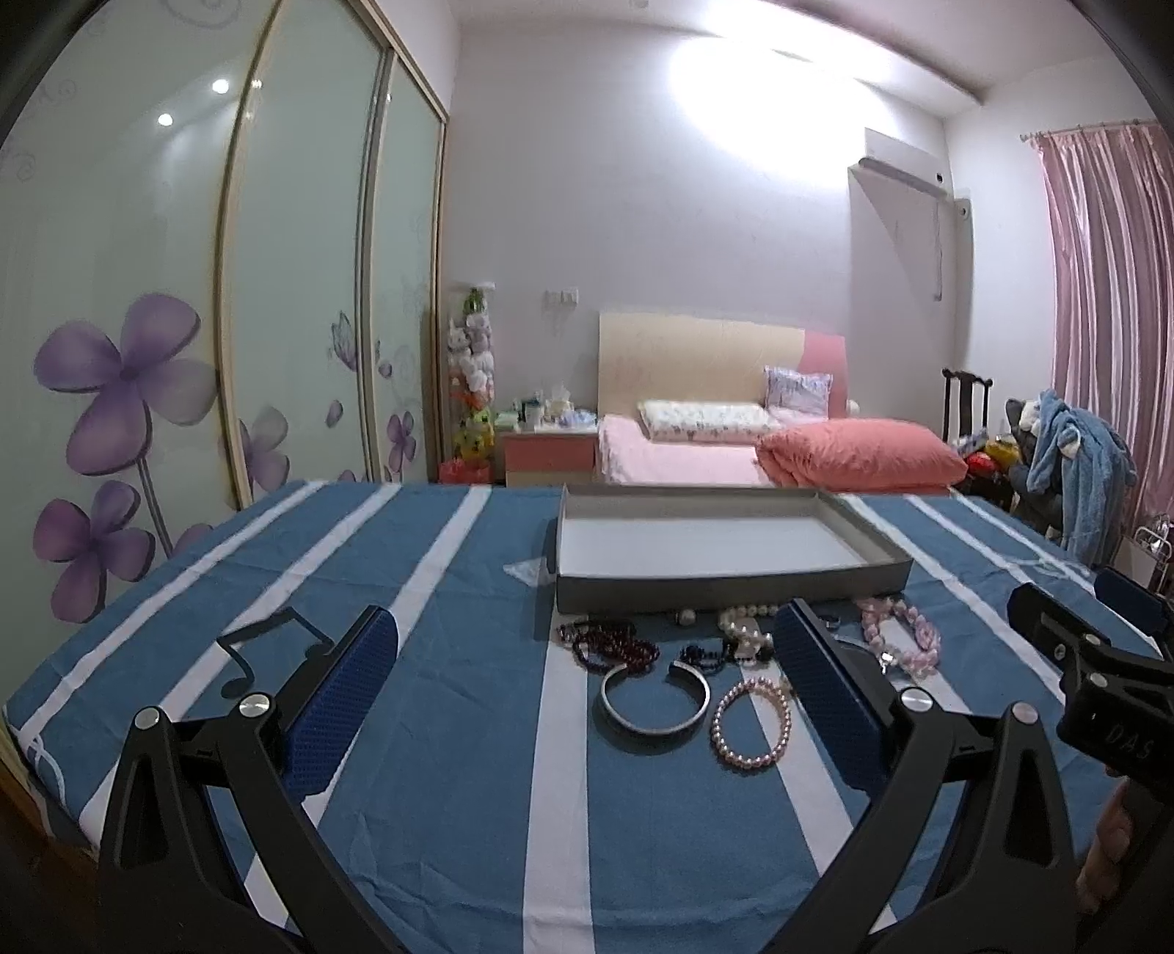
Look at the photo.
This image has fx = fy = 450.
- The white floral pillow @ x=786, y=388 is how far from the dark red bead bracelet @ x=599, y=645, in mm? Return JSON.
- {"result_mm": 2303}
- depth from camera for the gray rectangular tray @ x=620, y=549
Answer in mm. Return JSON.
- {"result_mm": 436}
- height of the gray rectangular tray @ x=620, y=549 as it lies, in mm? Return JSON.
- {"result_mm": 35}
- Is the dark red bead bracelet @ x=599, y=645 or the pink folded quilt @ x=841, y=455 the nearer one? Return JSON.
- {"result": "dark red bead bracelet"}
